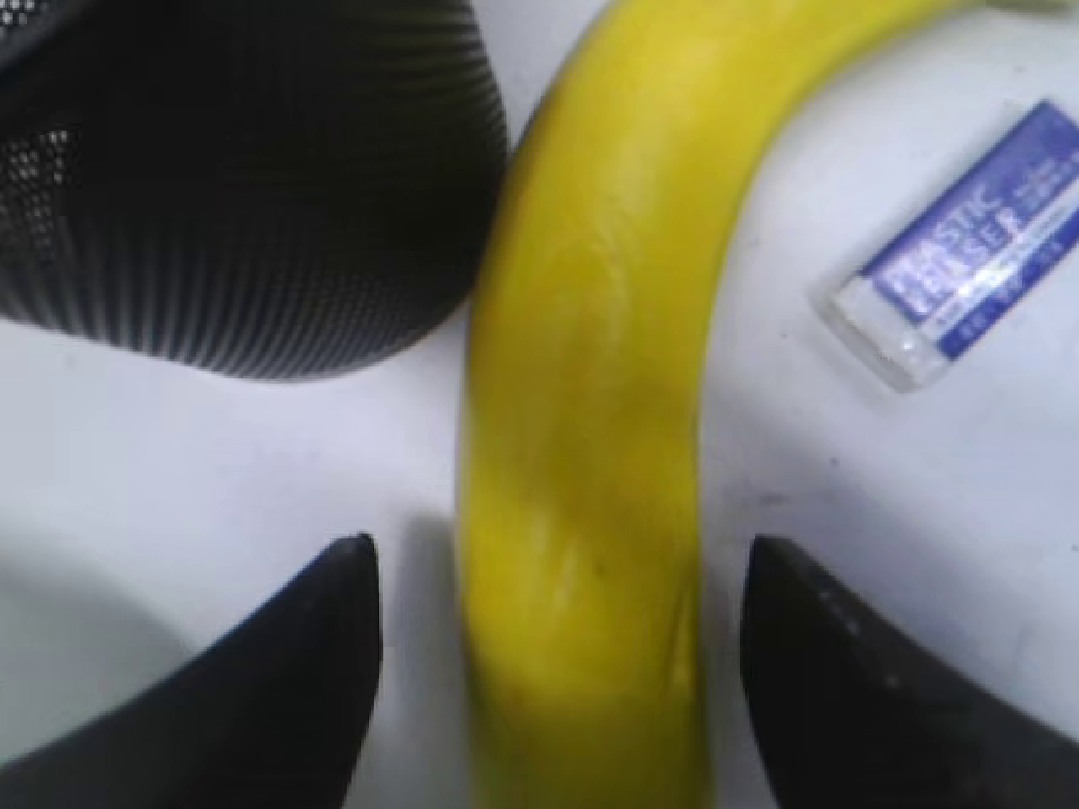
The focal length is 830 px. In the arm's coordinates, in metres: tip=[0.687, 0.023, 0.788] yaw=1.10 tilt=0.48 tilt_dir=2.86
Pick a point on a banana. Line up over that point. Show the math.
Banana: at (590, 423)
Going straight down, the gripper lands at: (558, 618)
Gap right in the image ≈ 0.005 m
Gap up in the image ≈ 0.027 m
Image right, in the arm's axes = (cos(yaw), sin(yaw)) = (cos(1.10), sin(1.10)) = (0.454, 0.891)
Image up, in the arm's axes = (-sin(yaw), cos(yaw)) = (-0.891, 0.454)
Move = gap right * image right + gap up * image up = 0.005 * (0.454, 0.891) + 0.027 * (-0.891, 0.454) = (-0.022, 0.017) m
New position = tip + move = (0.687, 0.023) + (-0.022, 0.017) = (0.665, 0.040) m
Length of the move = sqrt((-0.022)^2 + 0.017^2) = 0.028 m
Lined up before the move (within 0.02 m)? 0.028 >= 0.02, so no
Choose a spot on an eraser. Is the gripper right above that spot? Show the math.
Eraser: at (960, 248)
Going straight down, the gripper lands at: (558, 618)
Gap right in the image ≈ 0.062 m
Gap up in the image ≈ 0.056 m
Image right, in the arm's axes = (cos(yaw), sin(yaw)) = (cos(1.10), sin(1.10)) = (0.454, 0.891)
Image up, in the arm's axes = (-sin(yaw), cos(yaw)) = (-0.891, 0.454)
Move = gap right * image right + gap up * image up = 0.062 * (0.454, 0.891) + 0.056 * (-0.891, 0.454) = (-0.022, 0.081) m
New position = tip + move = (0.687, 0.023) + (-0.022, 0.081) = (0.665, 0.104) m
Length of the move = sqrt((-0.022)^2 + 0.081^2) = 0.084 m
Lined up (within 0.02 m)? 0.084 >= 0.02, so no
